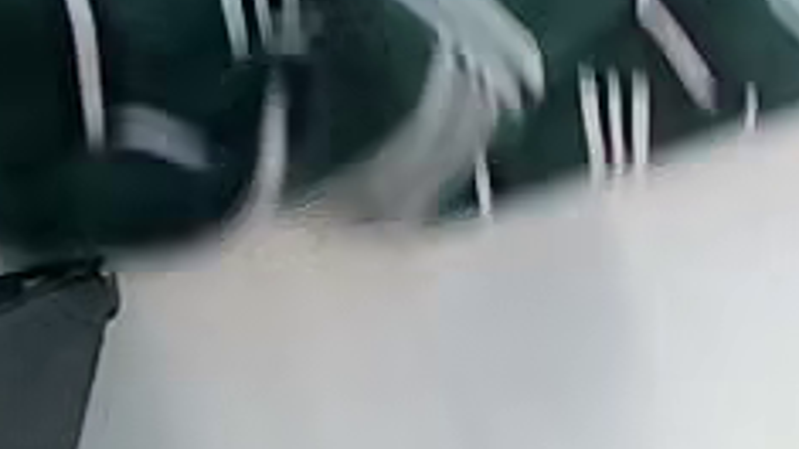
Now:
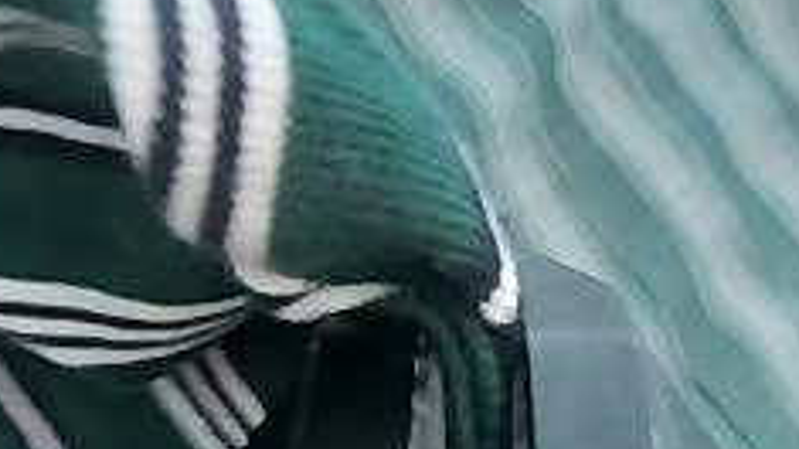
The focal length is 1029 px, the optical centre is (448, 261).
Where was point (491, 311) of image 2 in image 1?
moved
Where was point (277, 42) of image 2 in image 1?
moved
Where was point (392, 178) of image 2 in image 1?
moved
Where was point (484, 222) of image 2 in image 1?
moved
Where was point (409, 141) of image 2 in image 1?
moved
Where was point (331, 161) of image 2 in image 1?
moved
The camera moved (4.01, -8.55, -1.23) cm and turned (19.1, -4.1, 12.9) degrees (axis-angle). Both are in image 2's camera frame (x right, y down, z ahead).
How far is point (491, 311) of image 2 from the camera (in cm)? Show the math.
Match in image 1: it moved, so can't triangulate
Depth by eye: about 7.2 cm
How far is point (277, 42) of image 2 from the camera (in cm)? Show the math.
Match in image 1: it moved, so can't triangulate
Depth by eye: about 6.4 cm
